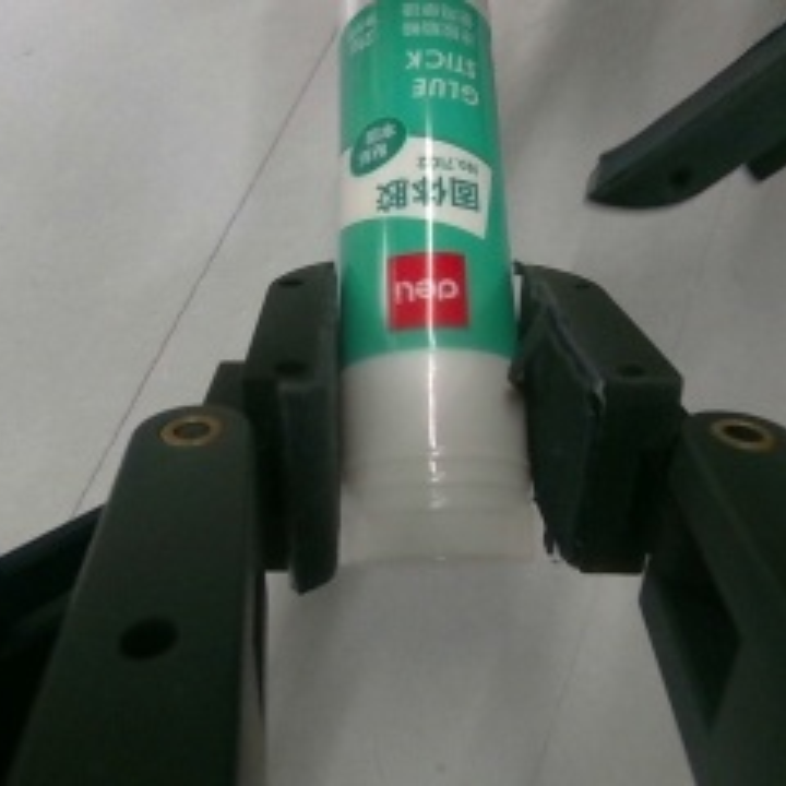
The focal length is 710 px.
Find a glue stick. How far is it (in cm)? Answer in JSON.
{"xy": [433, 466], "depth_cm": 7.9}
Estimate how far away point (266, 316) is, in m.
0.081
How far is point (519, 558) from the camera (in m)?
0.083
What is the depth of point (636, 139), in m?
0.102
